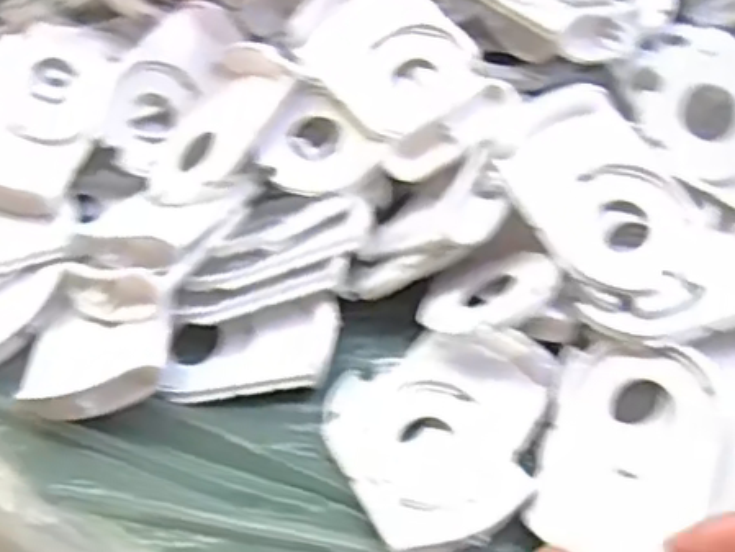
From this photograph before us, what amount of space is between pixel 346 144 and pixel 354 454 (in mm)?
130

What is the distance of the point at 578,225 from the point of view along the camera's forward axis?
0.364 metres

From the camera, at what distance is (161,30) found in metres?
0.425

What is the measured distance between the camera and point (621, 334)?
1.156 ft

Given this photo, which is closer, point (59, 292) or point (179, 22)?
point (59, 292)

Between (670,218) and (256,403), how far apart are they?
180mm

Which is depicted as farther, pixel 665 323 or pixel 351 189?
pixel 351 189

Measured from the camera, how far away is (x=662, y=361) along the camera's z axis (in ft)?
1.145

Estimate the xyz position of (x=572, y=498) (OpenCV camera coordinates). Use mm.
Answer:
(73, 79, 338)

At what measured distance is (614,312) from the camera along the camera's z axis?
0.355 meters

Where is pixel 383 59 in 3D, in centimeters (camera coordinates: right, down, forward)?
(0.7, -9.4, 40.1)

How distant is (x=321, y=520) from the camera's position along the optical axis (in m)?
0.349

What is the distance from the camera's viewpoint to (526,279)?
0.362 metres

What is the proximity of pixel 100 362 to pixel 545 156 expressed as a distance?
19.9 cm

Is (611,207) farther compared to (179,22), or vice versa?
(179,22)

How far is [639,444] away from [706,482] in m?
0.025

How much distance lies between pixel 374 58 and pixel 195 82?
0.289ft

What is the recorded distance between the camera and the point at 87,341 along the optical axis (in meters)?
0.384

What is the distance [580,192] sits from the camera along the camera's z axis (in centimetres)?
36.9

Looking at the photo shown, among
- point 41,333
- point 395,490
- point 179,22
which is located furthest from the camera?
point 179,22

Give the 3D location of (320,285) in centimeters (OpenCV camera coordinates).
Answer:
(-1.9, 0.4, 37.8)

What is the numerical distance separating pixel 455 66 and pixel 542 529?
0.193m

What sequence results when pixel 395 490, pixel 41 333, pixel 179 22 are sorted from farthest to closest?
pixel 179 22, pixel 41 333, pixel 395 490
